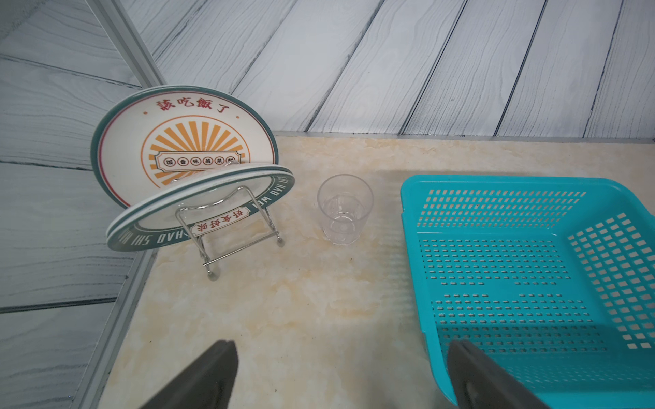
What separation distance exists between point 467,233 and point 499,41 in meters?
0.325

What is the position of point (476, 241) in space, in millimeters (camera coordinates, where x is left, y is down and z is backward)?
(-249, 44, -402)

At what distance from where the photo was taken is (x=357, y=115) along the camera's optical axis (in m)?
0.510

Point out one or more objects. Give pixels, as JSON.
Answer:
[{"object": "clear plastic cup", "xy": [344, 212]}, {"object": "wire rack", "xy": [236, 247]}]

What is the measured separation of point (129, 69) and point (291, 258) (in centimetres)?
40.6

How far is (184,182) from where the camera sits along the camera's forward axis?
0.184 metres

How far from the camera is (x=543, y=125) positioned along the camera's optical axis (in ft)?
1.751

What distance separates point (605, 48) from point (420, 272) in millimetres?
546

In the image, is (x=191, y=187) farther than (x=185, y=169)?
No

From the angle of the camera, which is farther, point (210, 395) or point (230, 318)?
point (230, 318)

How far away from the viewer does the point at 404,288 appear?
0.358 metres

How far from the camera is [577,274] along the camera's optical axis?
1.221 feet

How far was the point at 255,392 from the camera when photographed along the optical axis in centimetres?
28.7

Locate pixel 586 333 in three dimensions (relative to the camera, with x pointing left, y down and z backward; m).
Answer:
(-0.368, 0.162, -0.334)

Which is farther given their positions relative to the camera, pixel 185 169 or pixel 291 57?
pixel 291 57

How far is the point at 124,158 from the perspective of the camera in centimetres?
25.1

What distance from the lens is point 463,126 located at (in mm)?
537

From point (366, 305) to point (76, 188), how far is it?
43.8 centimetres
